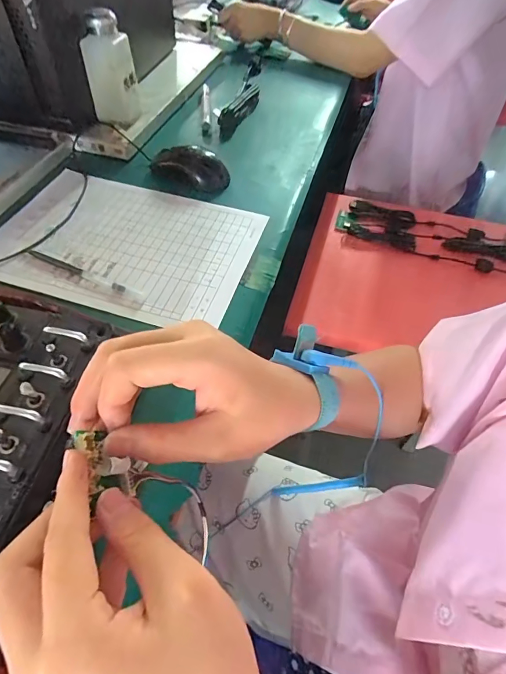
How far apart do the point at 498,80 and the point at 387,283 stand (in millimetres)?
530

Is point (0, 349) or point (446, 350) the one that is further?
point (446, 350)

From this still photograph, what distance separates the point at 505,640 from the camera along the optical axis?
19.3 centimetres

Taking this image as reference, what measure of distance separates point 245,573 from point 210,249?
1.241ft

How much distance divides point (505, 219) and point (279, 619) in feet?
7.75

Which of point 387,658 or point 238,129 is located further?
point 238,129

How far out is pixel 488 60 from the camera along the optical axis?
2.570 feet

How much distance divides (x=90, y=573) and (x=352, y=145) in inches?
44.15

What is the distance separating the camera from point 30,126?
575mm

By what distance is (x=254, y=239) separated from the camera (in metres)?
0.48

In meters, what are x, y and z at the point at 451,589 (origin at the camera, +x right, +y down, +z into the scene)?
(0.113, 0.144, 0.229)

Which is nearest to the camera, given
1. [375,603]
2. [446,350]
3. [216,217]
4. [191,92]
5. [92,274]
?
[446,350]

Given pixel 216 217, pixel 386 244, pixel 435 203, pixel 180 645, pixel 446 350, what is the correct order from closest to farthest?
pixel 180 645 < pixel 446 350 < pixel 216 217 < pixel 386 244 < pixel 435 203

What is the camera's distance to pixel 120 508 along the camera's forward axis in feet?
0.58

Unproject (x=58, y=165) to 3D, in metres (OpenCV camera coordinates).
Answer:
(-0.256, -0.226, 0.530)

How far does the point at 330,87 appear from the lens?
2.461 feet

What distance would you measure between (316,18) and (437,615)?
1.15 meters

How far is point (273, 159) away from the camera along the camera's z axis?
59.0 cm

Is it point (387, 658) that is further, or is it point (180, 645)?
point (387, 658)

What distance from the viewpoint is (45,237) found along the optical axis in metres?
0.47

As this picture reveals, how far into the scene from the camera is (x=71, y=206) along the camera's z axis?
0.50 metres

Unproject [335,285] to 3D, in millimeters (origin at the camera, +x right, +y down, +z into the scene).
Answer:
(157, -99, 770)

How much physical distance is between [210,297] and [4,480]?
0.815 feet
